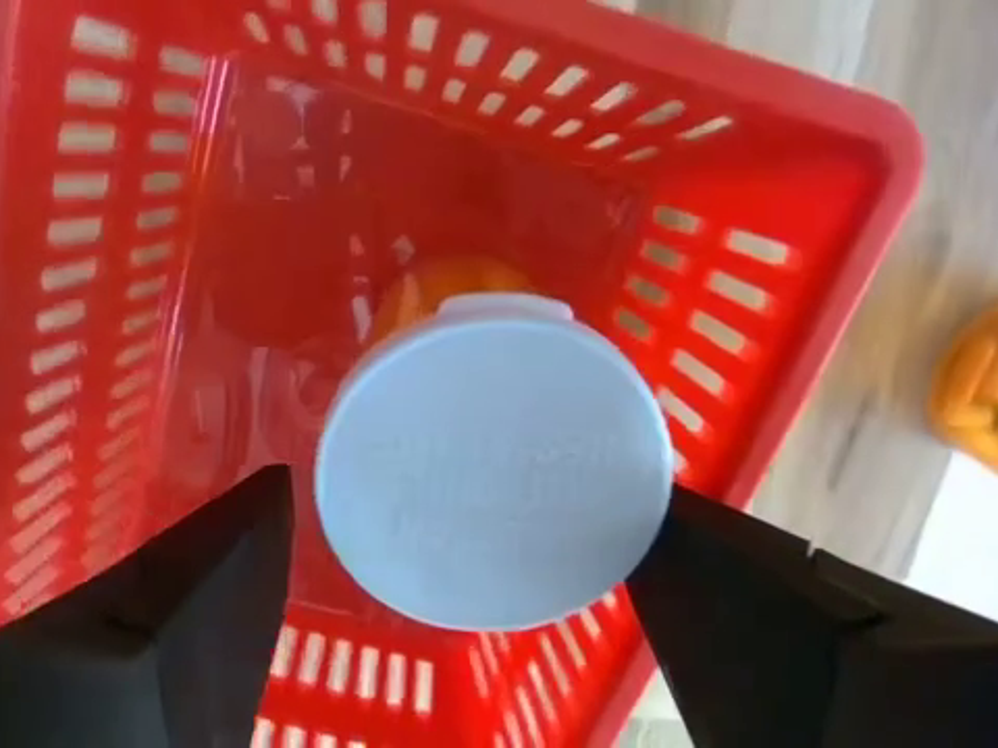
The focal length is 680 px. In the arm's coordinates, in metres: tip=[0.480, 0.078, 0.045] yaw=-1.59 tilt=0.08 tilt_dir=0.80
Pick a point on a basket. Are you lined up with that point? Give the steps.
Basket: pixel (762, 331)
Spot straight below the gripper: (465, 488)
Offset right in the picture ≈ 0.042 m
Offset up in the picture ≈ 0.027 m
Picture right, in the arm's axes = (cos(yaw), sin(yaw)) = (cos(-1.59), sin(-1.59)) = (-0.019, -1.000)
Picture up, in the arm's axes = (-sin(yaw), cos(yaw)) = (1.000, -0.019)
Move = offset right × picture right + offset up × picture up = 0.042 × (-0.019, -1.000) + 0.027 × (1.000, -0.019) = (0.026, -0.043) m
Target = tip + move = (0.480, 0.078) + (0.026, -0.043) = (0.506, 0.035) m
Distance to move = √(0.026² + (-0.043)²) = 0.050 m
Lined up (within 0.02 m)? 0.050 ≥ 0.02, so no
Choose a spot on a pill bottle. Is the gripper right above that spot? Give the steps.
Pill bottle: pixel (491, 483)
Spot straight below the gripper: (465, 488)
Offset right in the picture ≈ 0.002 m
Offset up in the picture ≈ 0.014 m
Picture right, in the arm's axes = (cos(yaw), sin(yaw)) = (cos(-1.59), sin(-1.59)) = (-0.019, -1.000)
Picture up, in the arm's axes = (-sin(yaw), cos(yaw)) = (1.000, -0.019)
Move = offset right × picture right + offset up × picture up = 0.002 × (-0.019, -1.000) + 0.014 × (1.000, -0.019) = (0.014, -0.002) m
Target = tip + move = (0.480, 0.078) + (0.014, -0.002) = (0.494, 0.076) m
Distance to move = √(0.014² + (-0.002)²) = 0.014 m
Lined up (within 0.02 m)? 0.014 < 0.02, so yes
